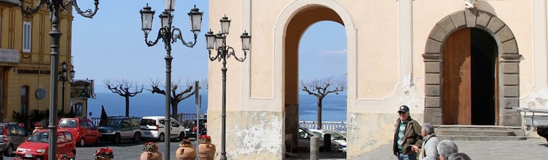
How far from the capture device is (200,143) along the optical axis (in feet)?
70.9

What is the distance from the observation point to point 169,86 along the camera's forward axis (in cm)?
1410

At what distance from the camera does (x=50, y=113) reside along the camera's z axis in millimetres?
9096

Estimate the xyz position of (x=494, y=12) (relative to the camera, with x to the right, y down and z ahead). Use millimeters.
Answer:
(6416, -1979, 22146)

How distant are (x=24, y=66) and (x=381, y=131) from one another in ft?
79.5

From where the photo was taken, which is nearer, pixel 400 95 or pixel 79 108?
pixel 400 95

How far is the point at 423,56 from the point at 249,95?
17.5 feet

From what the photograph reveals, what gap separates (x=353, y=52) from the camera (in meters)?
22.3

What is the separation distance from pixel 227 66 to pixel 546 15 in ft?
31.1

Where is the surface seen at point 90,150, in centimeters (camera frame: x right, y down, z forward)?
(-778, 298, 3022)

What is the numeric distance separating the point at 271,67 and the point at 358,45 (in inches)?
107

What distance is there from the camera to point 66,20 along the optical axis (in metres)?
43.6

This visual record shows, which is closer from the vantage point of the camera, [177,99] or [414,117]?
[414,117]

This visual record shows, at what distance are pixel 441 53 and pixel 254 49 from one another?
18.4ft

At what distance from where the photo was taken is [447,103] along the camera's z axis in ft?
74.2

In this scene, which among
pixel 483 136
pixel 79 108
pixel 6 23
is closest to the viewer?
pixel 483 136

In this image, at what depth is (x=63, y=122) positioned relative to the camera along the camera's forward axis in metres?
31.1

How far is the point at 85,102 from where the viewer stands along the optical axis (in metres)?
48.2

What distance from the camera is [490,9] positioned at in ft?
72.8

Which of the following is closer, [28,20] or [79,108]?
[28,20]

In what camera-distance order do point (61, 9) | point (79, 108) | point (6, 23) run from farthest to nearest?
point (79, 108) > point (6, 23) > point (61, 9)

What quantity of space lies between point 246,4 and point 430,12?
551 cm

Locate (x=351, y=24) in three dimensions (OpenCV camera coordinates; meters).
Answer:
(2.32, -1.68, 22.40)
